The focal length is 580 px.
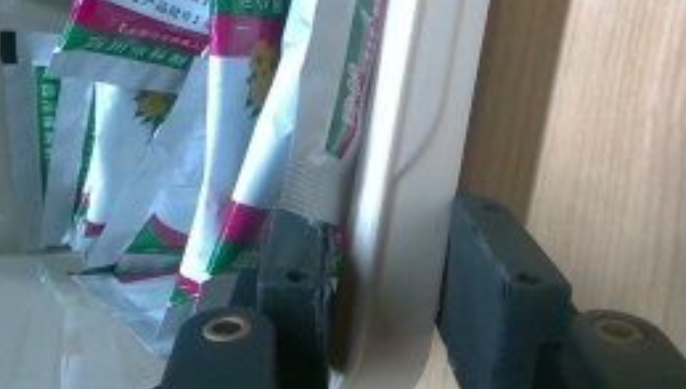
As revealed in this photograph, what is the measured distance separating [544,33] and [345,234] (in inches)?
3.17

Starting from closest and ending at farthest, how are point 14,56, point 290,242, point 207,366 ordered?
point 207,366 < point 290,242 < point 14,56

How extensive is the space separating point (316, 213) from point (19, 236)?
120 millimetres

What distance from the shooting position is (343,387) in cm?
9.0

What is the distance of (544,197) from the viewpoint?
133 millimetres

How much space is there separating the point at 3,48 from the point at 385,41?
136 mm

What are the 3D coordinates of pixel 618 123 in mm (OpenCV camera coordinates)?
(57, -15, 121)

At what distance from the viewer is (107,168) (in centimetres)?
15.8

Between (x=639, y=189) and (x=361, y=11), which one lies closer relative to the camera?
(x=361, y=11)

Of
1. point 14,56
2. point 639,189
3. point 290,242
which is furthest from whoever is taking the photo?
point 14,56

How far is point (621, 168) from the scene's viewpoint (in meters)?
0.119

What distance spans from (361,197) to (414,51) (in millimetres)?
24

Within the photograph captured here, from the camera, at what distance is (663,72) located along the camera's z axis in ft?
0.378

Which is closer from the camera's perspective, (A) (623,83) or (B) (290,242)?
(B) (290,242)

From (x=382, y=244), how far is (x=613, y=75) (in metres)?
0.069

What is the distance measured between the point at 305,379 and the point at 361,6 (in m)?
0.056

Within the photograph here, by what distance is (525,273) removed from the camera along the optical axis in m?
0.074

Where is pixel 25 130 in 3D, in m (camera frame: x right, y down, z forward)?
(-0.095, -0.019, 0.170)

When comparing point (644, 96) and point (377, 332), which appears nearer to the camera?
point (377, 332)

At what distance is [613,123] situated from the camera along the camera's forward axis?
12.2 centimetres

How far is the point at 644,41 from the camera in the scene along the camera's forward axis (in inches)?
4.70

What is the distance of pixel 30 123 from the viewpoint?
170 mm

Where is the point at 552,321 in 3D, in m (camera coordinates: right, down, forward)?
(0.026, 0.016, 0.072)
